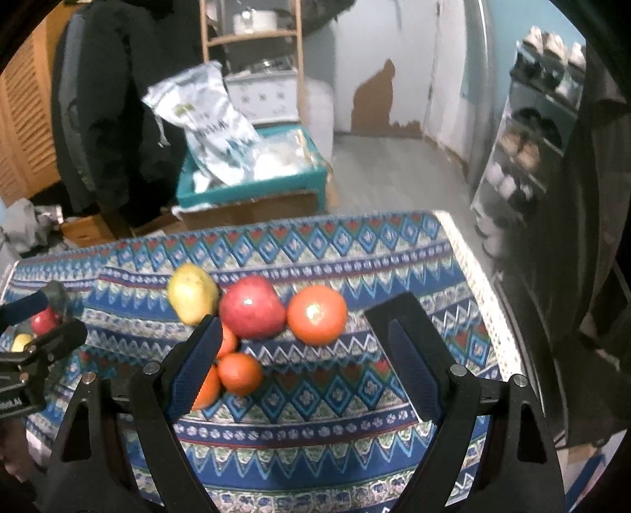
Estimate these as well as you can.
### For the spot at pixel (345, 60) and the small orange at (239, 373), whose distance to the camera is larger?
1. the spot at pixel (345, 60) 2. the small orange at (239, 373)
1

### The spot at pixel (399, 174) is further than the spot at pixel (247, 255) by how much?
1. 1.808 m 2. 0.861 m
2

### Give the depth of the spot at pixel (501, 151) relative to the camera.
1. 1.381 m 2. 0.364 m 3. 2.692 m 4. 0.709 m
4

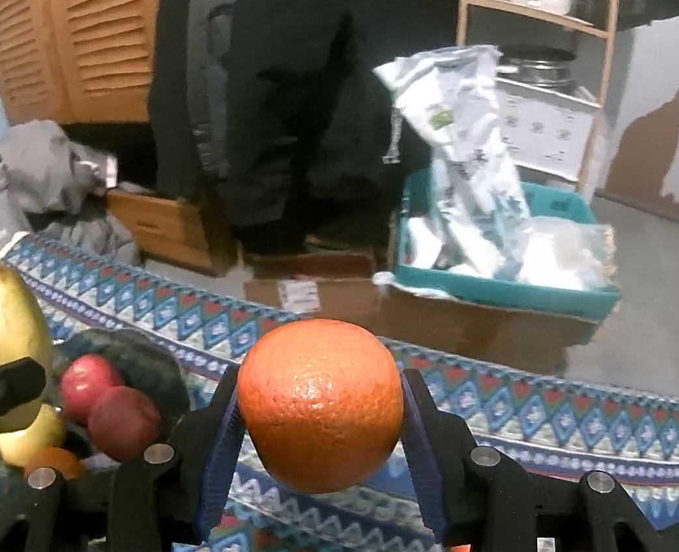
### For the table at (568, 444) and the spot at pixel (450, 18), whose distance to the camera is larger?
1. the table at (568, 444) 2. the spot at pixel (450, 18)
2

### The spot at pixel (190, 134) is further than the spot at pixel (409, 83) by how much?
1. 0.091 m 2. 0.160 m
2

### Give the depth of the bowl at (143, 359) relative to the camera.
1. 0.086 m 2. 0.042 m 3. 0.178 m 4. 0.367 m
4

